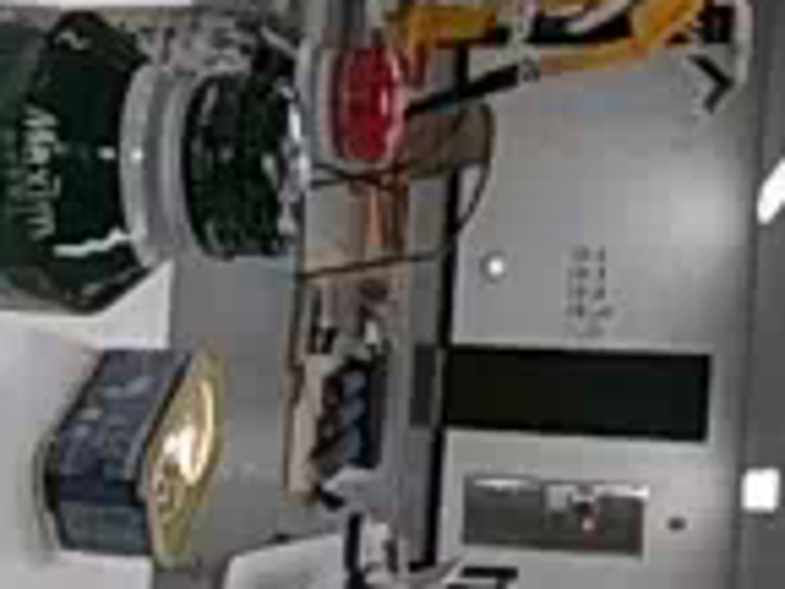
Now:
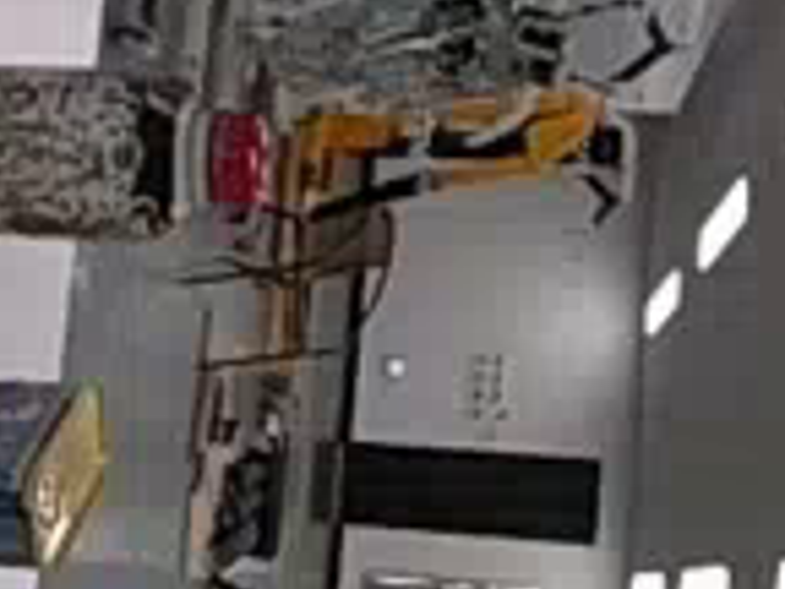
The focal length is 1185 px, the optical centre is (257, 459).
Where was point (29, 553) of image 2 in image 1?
[146, 543]
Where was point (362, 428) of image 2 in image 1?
[462, 330]
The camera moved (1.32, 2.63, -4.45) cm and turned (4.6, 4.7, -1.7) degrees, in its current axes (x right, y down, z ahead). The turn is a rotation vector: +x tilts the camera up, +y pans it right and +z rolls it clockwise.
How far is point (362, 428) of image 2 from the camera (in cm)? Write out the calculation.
In image 1: (462, 330)
Lens distortion: small
Without the rotation = (462, 330) rotated by (-4.6, -4.7, 1.7) degrees = (364, 431)
Disparity in y = 431 - 428 = 3 px, too small to triangulate
Depth ≈ 782.7 cm
